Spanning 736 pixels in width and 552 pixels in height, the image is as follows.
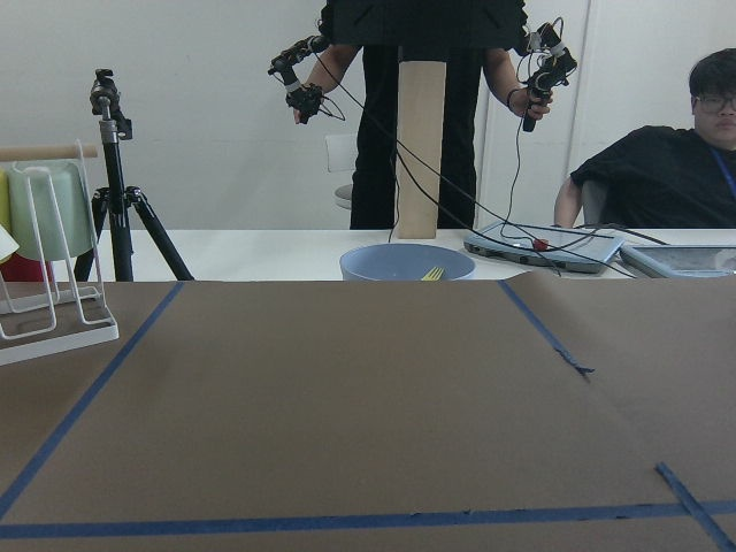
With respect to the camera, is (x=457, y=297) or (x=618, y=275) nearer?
(x=457, y=297)

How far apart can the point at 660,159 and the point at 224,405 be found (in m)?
1.56

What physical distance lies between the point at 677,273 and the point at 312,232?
0.78 metres

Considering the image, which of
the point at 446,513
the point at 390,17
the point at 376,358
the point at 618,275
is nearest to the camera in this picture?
the point at 446,513

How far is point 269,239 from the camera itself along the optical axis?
1225 millimetres

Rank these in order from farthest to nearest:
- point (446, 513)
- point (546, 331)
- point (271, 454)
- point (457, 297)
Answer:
1. point (457, 297)
2. point (546, 331)
3. point (271, 454)
4. point (446, 513)

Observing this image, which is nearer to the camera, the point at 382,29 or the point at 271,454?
the point at 271,454

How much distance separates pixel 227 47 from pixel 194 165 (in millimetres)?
507

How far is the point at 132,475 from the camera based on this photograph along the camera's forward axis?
0.33m

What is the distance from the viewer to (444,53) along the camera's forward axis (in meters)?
1.15

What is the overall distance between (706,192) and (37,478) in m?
1.66

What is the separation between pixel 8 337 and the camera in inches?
18.99

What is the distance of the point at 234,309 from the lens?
1.893 feet

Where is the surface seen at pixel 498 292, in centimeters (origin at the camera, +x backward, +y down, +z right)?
(-64.0, 1.6, 15.5)

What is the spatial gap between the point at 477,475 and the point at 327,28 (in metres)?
1.06

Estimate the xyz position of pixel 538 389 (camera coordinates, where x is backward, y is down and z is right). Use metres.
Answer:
(-0.433, 0.089, 0.138)

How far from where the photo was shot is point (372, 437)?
1.211 ft

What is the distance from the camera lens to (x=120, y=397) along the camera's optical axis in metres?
0.41

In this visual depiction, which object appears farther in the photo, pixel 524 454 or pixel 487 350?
pixel 487 350

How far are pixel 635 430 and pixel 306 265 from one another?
2.480 feet

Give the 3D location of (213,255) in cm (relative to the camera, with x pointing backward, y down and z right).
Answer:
(-110.6, -4.8, -32.1)

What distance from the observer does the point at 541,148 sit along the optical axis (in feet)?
8.25

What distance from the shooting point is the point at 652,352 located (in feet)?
1.64
